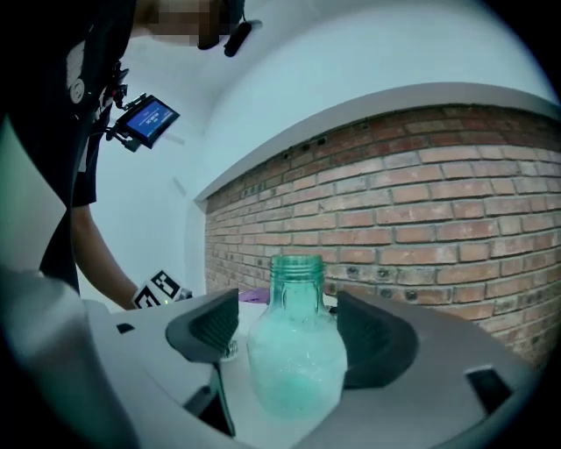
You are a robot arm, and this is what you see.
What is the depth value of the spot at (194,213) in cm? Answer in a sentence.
I'd estimate 120.1 cm.
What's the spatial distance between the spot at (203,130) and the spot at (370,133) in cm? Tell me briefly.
Straight line: 186.4 cm.
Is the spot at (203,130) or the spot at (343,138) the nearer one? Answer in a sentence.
The nearer one is the spot at (343,138).
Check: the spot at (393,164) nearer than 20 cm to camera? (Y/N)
N
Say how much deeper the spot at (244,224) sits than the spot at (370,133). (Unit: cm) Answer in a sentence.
Depth difference is 41.9 cm.
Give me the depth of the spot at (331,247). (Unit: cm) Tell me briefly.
About 44.8 cm from the camera.
